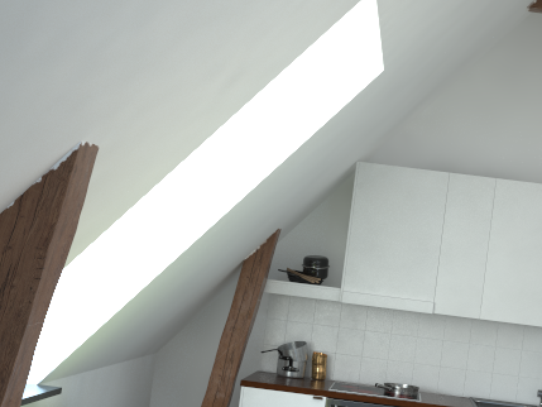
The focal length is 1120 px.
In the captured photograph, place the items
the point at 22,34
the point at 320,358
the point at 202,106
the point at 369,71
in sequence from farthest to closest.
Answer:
the point at 320,358 → the point at 369,71 → the point at 202,106 → the point at 22,34

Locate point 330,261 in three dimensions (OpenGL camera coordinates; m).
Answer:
(0.40, -0.39, -7.61)

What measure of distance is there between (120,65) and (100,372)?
157 inches

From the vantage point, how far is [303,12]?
335 centimetres

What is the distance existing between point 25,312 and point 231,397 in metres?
4.41

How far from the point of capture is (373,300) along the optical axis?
278 inches

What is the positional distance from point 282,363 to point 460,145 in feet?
6.21

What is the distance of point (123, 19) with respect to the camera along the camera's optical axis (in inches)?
94.0

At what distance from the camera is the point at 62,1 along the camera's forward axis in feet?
6.92

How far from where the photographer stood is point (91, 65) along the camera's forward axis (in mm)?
2473

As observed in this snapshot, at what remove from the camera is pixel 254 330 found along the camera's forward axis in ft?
25.0

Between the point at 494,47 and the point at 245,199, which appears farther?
the point at 494,47

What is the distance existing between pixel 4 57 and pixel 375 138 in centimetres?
496

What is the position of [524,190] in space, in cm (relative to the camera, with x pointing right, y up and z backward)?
(162, 9, -703)

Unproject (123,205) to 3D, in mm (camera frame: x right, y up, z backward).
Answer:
(-473, -7, -3685)

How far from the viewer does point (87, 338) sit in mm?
5246

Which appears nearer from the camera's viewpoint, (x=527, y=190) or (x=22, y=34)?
(x=22, y=34)

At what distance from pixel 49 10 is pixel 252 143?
3134 mm

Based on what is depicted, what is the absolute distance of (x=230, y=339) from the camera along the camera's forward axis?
23.1 ft

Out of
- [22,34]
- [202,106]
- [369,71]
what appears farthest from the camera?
[369,71]

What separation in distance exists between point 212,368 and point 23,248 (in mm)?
4298

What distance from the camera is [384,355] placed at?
751cm

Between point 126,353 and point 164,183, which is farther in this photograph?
point 126,353
